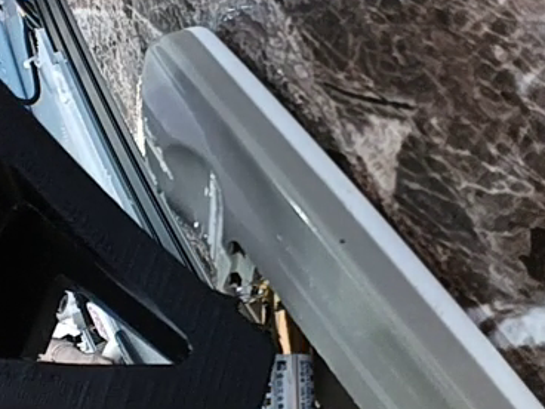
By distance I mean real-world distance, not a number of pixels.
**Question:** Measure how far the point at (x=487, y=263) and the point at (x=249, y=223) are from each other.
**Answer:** Measured point to point, the point at (x=487, y=263) and the point at (x=249, y=223) are 4.7cm apart.

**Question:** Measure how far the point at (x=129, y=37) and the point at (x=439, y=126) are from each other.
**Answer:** Measured point to point, the point at (x=129, y=37) and the point at (x=439, y=126) are 13.9cm apart.

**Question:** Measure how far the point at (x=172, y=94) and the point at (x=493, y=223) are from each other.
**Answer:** Measured point to point, the point at (x=172, y=94) and the point at (x=493, y=223) are 7.6cm apart.

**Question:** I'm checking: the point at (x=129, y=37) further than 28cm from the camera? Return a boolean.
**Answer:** false

